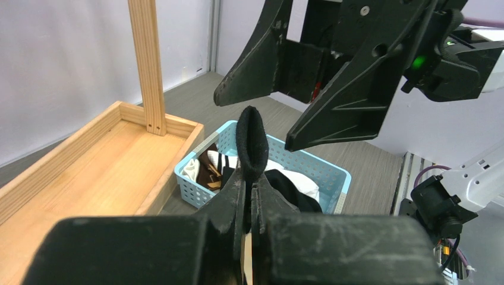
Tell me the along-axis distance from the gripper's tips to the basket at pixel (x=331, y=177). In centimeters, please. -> 21.5 centimetres
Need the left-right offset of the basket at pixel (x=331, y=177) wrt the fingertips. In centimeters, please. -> right by 17.3 centimetres
